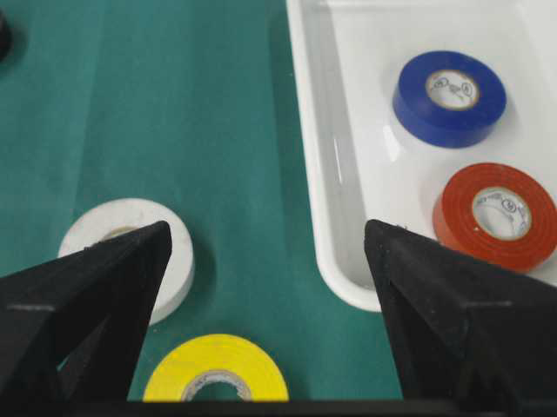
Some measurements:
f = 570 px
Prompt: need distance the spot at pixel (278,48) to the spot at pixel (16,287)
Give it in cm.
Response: 34.7

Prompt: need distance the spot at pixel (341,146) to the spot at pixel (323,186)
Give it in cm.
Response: 7.3

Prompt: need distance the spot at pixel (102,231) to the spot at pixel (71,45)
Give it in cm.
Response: 16.8

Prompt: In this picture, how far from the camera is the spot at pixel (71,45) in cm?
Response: 40.5

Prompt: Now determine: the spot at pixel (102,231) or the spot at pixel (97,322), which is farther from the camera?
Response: spot at pixel (102,231)

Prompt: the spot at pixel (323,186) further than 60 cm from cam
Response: No

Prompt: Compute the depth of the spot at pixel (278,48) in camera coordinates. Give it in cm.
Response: 41.5

